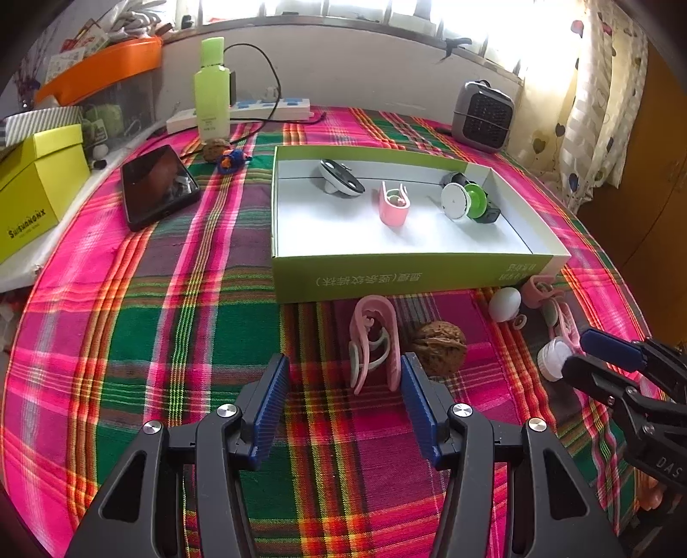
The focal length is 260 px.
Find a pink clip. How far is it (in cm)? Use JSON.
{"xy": [394, 204], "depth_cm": 20.7}
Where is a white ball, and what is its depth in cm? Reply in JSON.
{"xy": [506, 303], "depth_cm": 14.4}
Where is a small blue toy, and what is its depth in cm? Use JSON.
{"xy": [232, 159], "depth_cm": 22.6}
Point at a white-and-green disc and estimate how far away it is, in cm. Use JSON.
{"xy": [465, 201], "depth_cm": 19.9}
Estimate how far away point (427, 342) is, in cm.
12.1
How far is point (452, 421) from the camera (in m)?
0.072
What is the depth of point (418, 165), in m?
0.241
